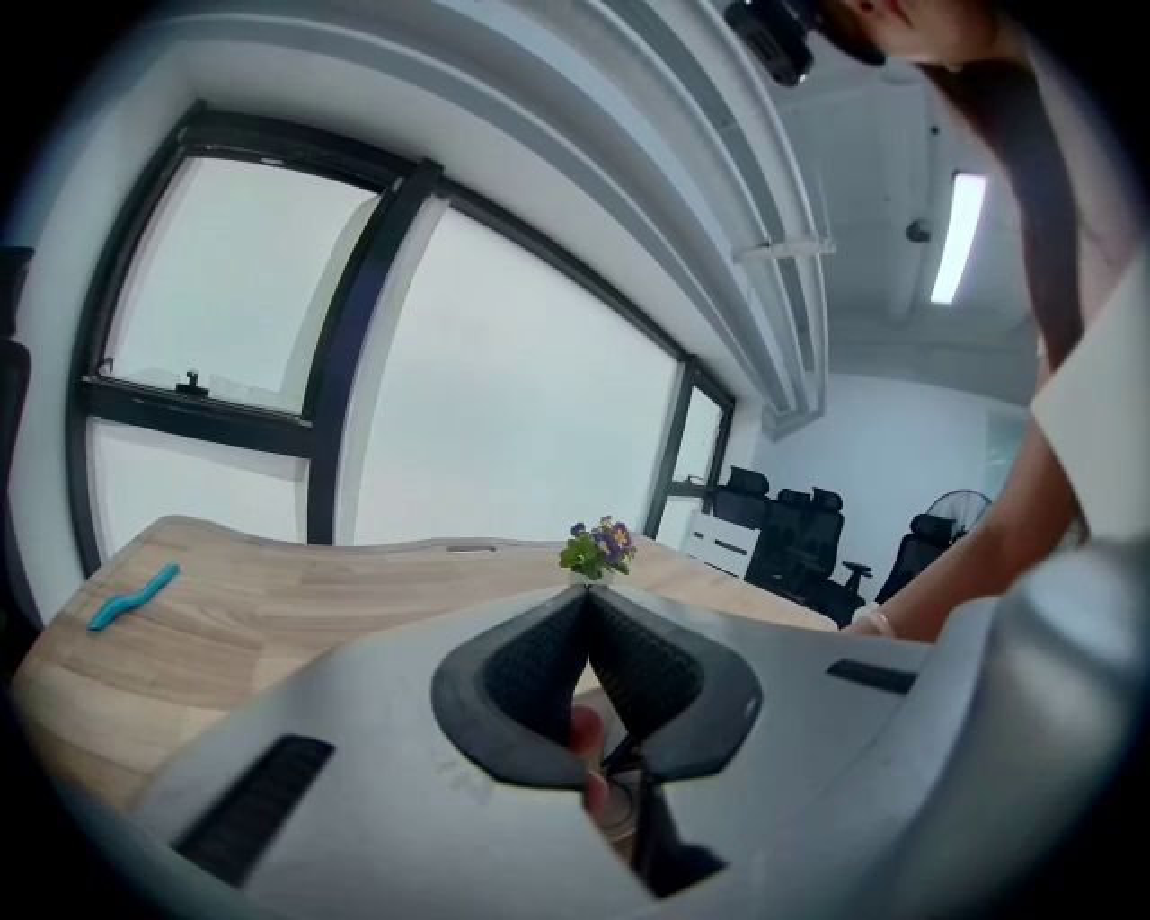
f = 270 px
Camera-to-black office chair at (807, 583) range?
58.6 in.
